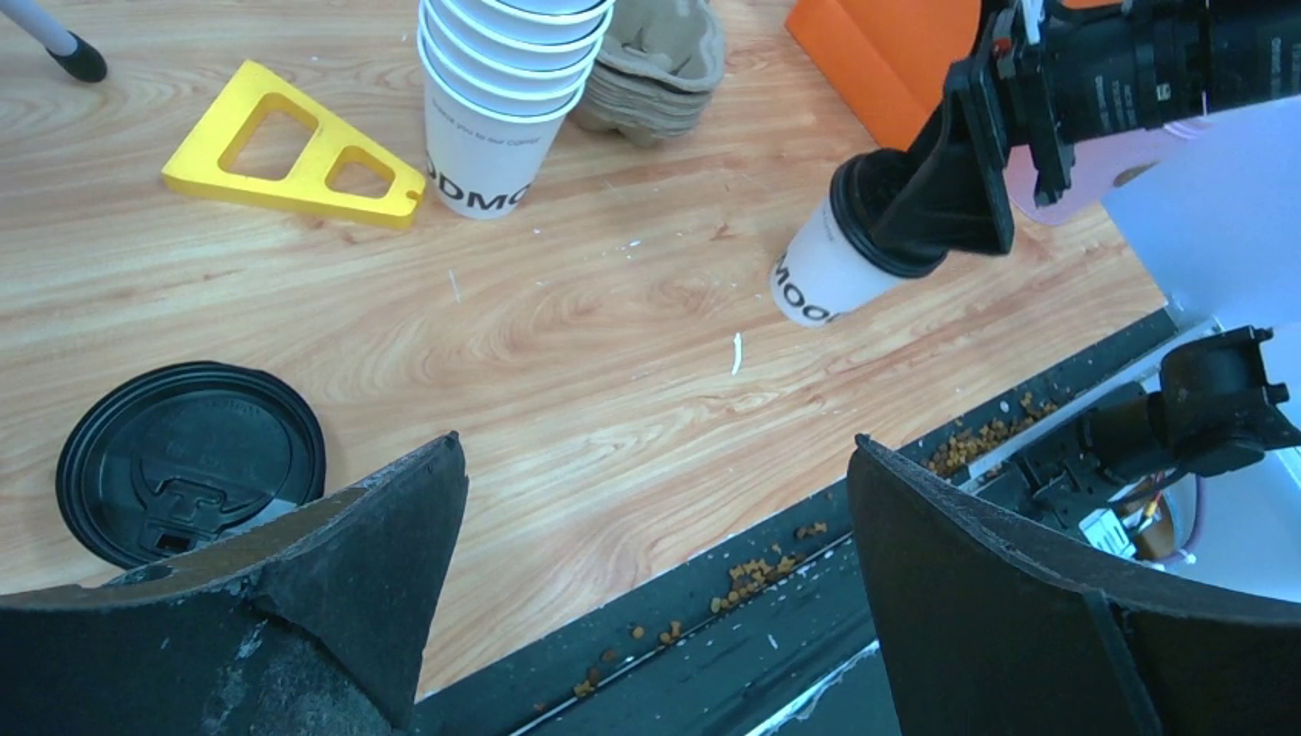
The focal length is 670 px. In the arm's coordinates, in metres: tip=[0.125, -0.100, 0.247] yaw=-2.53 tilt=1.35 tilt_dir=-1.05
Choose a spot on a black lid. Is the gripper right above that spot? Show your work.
Black lid: at (197, 445)
Spot straight below the gripper: (497, 586)
Error right in the image: about -0.142 m
Error up in the image: about 0.046 m
Image right, in the arm's axes = (cos(yaw), sin(yaw)) = (cos(-2.53), sin(-2.53)) = (-0.819, -0.574)
Image up, in the arm's axes = (-sin(yaw), cos(yaw)) = (0.574, -0.819)
Move = error right * image right + error up * image up = -0.142 * (-0.819, -0.574) + 0.046 * (0.574, -0.819) = (0.143, 0.044) m
Target = tip + move = (0.125, -0.100) + (0.143, 0.044) = (0.268, -0.056) m
Length of the move = sqrt(0.143^2 + 0.044^2) = 0.150 m
Lined up (within 0.02 m)? 0.150 >= 0.02, so no
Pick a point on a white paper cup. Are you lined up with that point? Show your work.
White paper cup: at (485, 146)
Spot straight below the gripper: (497, 586)
Error right in the image: about -0.043 m
Error up in the image: about 0.219 m
Image right, in the arm's axes = (cos(yaw), sin(yaw)) = (cos(-2.53), sin(-2.53)) = (-0.819, -0.574)
Image up, in the arm's axes = (-sin(yaw), cos(yaw)) = (0.574, -0.819)
Move = error right * image right + error up * image up = -0.043 * (-0.819, -0.574) + 0.219 * (0.574, -0.819) = (0.161, -0.155) m
Target = tip + move = (0.125, -0.100) + (0.161, -0.155) = (0.286, -0.255) m
Length of the move = sqrt(0.161^2 + (-0.155)^2) = 0.223 m
Lined up (within 0.02 m)? 0.223 >= 0.02, so no
